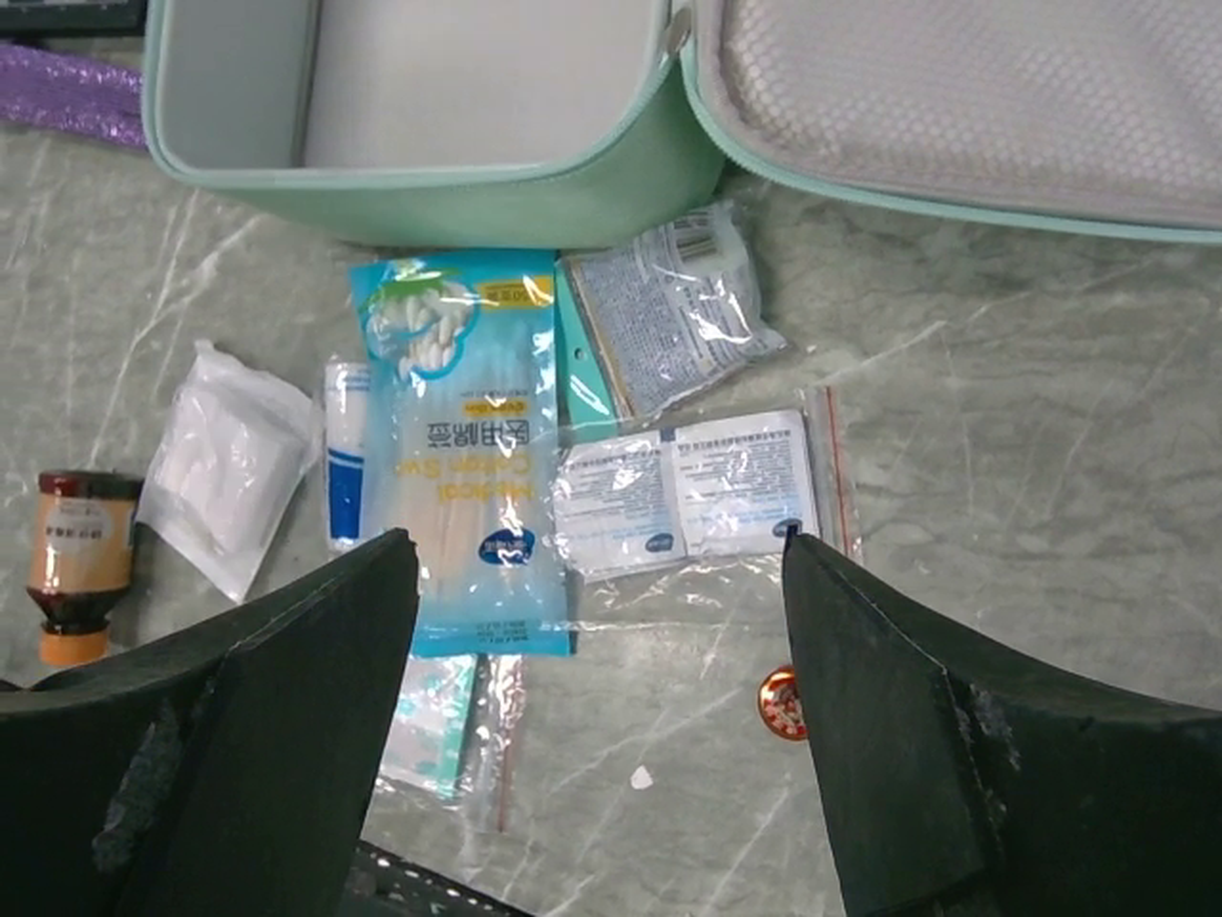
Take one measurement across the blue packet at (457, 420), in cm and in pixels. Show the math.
True size ≈ 17.2 cm
Edge pixels: (450, 253), (468, 652)
Size in the image = √((468 − 450)² + (652 − 253)²) = 399 px
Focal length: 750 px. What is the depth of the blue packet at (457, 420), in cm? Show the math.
Depth = focal length × true size ÷ size in the image = 750 × 17.2 ÷ 399 = 32.3 cm
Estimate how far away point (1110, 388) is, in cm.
24.5
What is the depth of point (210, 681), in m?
0.076
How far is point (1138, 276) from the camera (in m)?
0.243
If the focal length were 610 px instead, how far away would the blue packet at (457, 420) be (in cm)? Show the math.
Depth = focal length × true size ÷ size in the image = 610 × 17.2 ÷ 399 = 26.3 cm
